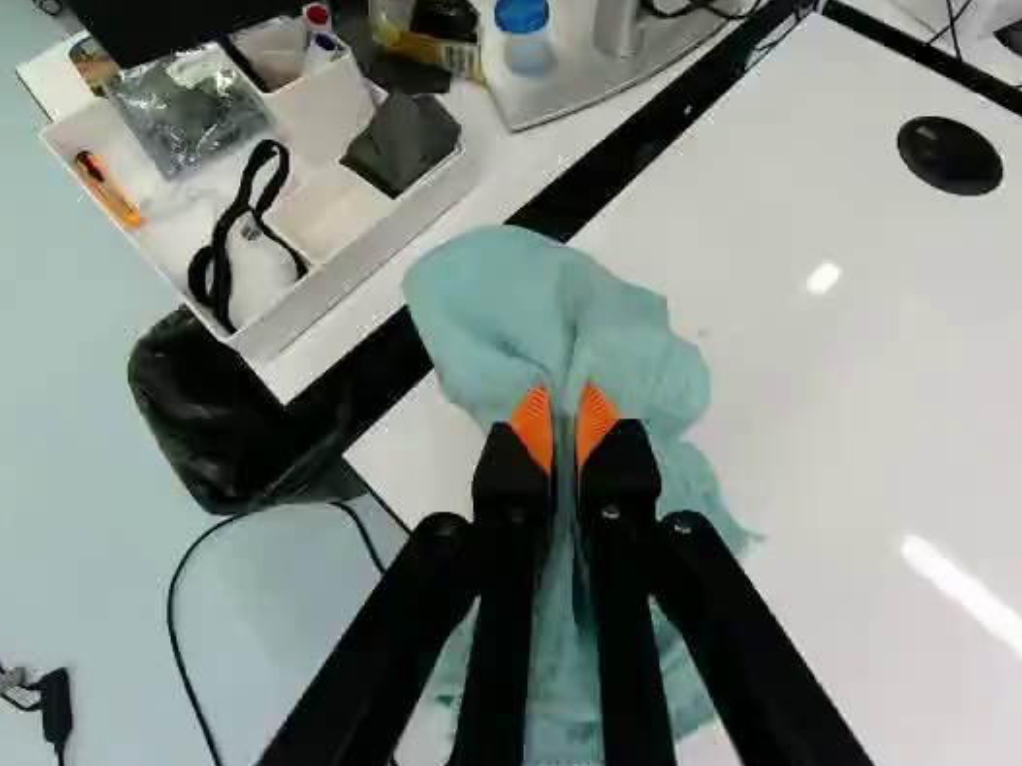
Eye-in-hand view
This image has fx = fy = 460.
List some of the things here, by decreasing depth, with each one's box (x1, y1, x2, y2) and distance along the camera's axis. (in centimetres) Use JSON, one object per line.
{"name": "black trash bag", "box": [128, 308, 365, 514], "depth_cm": 68.5}
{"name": "clear plastic bag", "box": [105, 45, 270, 178], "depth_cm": 43.6}
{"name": "white organizer tray", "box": [41, 60, 477, 359], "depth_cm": 41.1}
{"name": "white box", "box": [262, 41, 376, 167], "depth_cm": 40.2}
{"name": "black computer mouse", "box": [898, 116, 1003, 196], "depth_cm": 39.0}
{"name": "black strap", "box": [188, 140, 308, 334], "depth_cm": 38.9}

